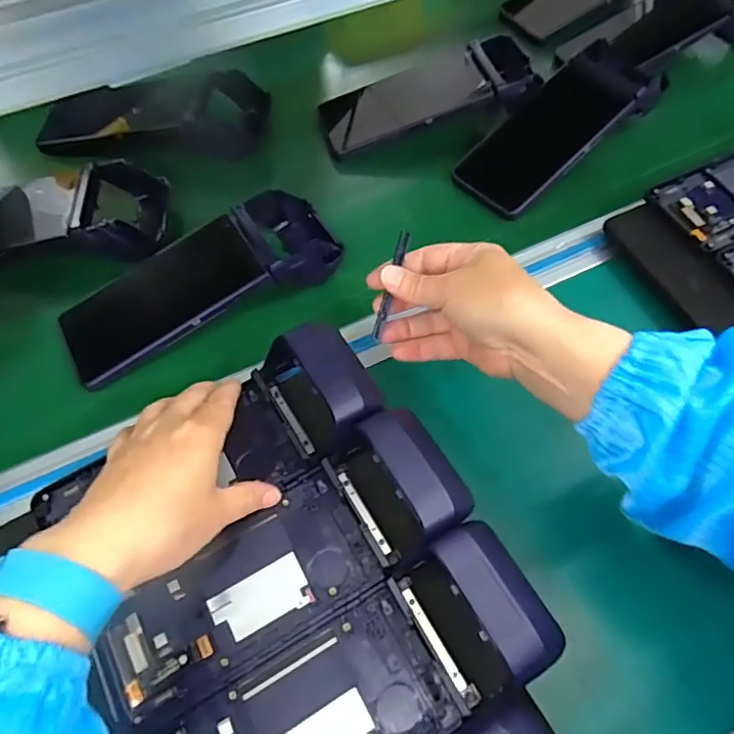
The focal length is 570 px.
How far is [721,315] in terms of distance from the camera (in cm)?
42.2

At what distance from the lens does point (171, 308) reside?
1.746 ft

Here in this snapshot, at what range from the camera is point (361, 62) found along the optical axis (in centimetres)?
74.8

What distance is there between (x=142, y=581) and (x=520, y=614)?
7.13 inches

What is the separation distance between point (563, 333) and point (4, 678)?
279 mm

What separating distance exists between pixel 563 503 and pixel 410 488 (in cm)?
13.3

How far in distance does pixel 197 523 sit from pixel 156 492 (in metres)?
0.028

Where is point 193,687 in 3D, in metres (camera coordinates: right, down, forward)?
(-0.094, 0.173, 0.309)

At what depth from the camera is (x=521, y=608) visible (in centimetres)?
28.6

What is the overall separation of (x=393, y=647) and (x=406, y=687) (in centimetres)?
2.1

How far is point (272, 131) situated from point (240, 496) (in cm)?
38.6

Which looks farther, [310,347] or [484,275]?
[310,347]

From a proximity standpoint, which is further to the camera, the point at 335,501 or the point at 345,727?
the point at 335,501

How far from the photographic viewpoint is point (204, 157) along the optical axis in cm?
56.4

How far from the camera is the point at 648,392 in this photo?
26.8 cm

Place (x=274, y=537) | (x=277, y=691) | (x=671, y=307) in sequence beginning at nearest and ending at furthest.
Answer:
1. (x=277, y=691)
2. (x=274, y=537)
3. (x=671, y=307)

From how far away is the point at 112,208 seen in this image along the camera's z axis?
0.514 metres

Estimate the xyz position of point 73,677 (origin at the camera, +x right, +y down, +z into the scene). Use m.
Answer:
(-0.113, 0.119, 0.220)

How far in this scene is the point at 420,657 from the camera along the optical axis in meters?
0.314

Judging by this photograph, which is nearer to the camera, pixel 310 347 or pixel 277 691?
pixel 277 691

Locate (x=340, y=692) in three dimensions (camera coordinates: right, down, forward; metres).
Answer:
(-0.014, 0.177, 0.310)

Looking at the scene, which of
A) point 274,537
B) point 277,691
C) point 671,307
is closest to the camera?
point 277,691

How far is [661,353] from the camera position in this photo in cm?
27.4
